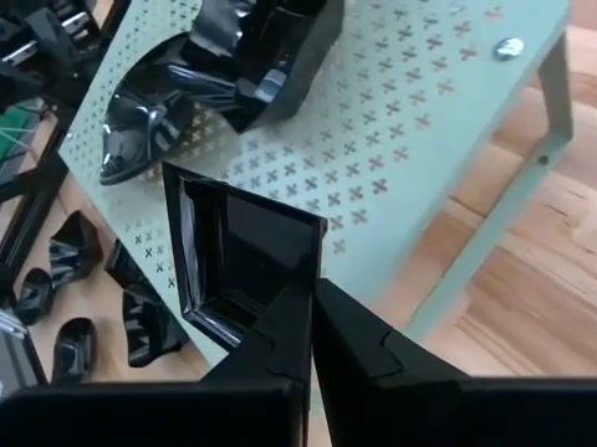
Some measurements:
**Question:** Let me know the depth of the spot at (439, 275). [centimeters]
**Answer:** roughly 28.8 cm

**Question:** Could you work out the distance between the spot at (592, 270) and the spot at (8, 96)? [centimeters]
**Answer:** roughly 50.5 cm

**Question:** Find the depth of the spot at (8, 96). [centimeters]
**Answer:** roughly 38.3 cm

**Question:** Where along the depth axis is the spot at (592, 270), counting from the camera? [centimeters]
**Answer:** roughly 24.2 cm

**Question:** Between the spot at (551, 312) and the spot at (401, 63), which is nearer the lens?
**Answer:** the spot at (401, 63)

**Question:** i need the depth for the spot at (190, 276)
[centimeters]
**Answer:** roughly 13.8 cm

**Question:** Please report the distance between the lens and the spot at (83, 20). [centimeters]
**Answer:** roughly 41.8 cm

